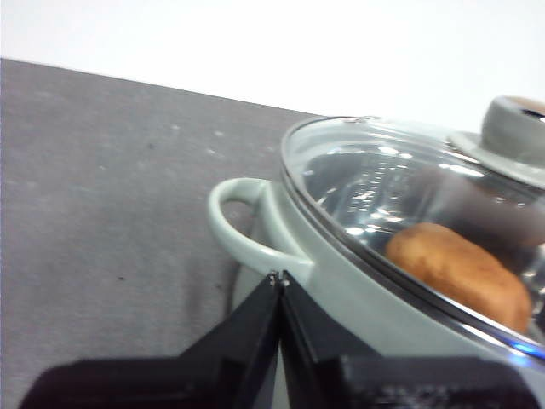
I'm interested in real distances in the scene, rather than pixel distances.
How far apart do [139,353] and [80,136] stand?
12.85 inches

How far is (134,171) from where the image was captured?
43.2cm

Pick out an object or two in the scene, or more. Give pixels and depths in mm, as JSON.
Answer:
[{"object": "steamer", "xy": [341, 289], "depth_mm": 160}, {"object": "lid", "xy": [383, 188], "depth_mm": 310}, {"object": "orange-brown potato", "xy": [460, 273], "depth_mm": 238}]

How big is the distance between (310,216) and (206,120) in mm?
495

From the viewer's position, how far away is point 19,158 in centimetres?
40.1

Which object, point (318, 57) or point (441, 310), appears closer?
point (441, 310)

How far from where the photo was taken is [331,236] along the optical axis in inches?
6.36

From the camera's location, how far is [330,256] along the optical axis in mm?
161

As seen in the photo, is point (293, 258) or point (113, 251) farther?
point (113, 251)

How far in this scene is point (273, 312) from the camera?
4.16 inches

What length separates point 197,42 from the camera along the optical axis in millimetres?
712

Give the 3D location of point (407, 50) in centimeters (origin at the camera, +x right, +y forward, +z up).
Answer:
(26.4, 79.8, 31.7)

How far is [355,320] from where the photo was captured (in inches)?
6.17

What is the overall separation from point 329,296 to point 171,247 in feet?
0.684

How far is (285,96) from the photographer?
801 mm

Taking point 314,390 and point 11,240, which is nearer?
point 314,390

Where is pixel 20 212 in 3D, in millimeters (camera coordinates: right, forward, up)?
(-219, 329, -6)

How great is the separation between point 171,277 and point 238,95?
54.9cm
